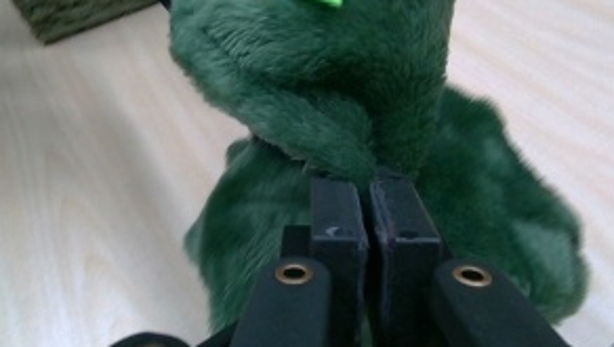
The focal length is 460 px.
Give the depth of the surface at (x=350, y=62) relative to the camera.
Answer: 3.6 inches
Give the depth of the surface at (x=551, y=55) relative to the camera.
Answer: 10.8 inches
Give the depth of the surface at (x=467, y=238) relative to the camera.
Answer: 4.5 inches
Give the depth of the surface at (x=148, y=148) relative to the camera.
Answer: 10.2 inches
Give the depth of the surface at (x=451, y=209) relative to the camera.
Answer: 4.7 inches
Give the depth of the surface at (x=598, y=135) relative to the camera.
Answer: 9.1 inches
